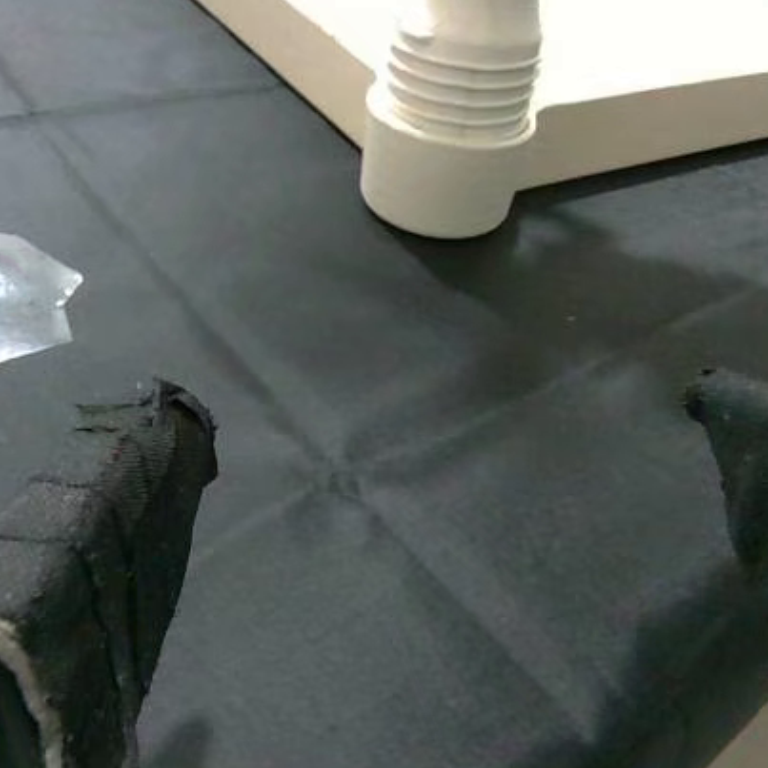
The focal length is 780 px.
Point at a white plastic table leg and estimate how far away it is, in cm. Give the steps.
Pixel: (448, 105)
Edge pixels: (390, 50), (536, 65)
Size in the image = √((536 − 390)² + (65 − 50)²) = 147 px
Real size ≈ 4.3 cm
Distance from the camera = focal length × real size / size in the image = 780 × 4.3 / 147 = 22.8 cm
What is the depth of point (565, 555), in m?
0.173
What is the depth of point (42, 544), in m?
0.066
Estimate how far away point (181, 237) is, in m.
0.250
